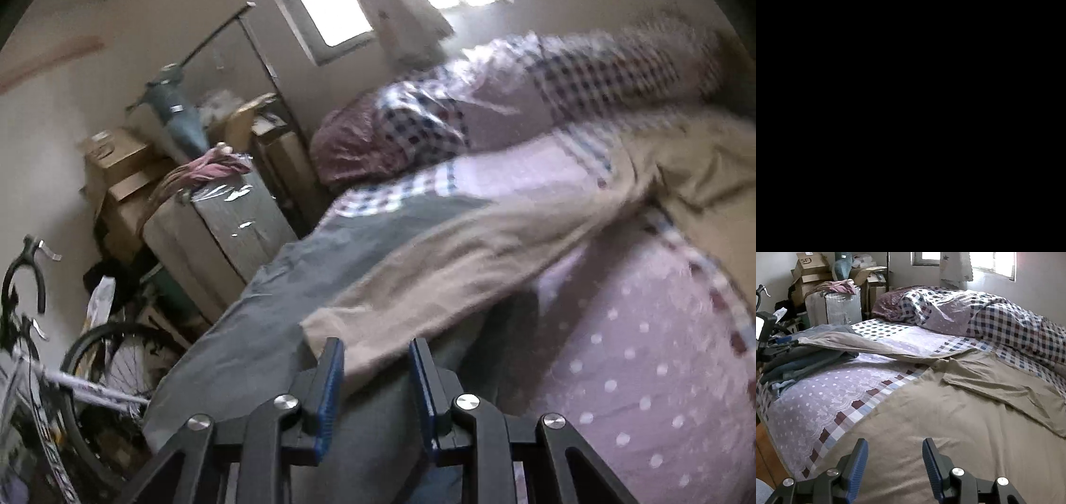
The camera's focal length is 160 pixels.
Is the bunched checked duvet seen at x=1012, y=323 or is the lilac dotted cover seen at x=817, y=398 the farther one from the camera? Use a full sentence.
Comparing how far the bunched checked duvet seen at x=1012, y=323 and the lilac dotted cover seen at x=817, y=398 are from the camera, the farther is the bunched checked duvet.
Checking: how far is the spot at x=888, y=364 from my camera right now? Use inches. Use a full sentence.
From the viewpoint of this photo, the spot at x=888, y=364 is 19.1 in away.
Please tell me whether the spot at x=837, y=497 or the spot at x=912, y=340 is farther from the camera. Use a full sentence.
Of the pair the spot at x=837, y=497 and the spot at x=912, y=340, the one farther out is the spot at x=912, y=340.
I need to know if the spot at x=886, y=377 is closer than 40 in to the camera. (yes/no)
Yes.
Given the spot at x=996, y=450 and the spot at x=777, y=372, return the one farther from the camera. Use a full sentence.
Looking at the spot at x=996, y=450 and the spot at x=777, y=372, the one further back is the spot at x=777, y=372.
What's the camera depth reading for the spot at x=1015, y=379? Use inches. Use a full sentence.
From where the picture was taken, the spot at x=1015, y=379 is about 18.4 in away.
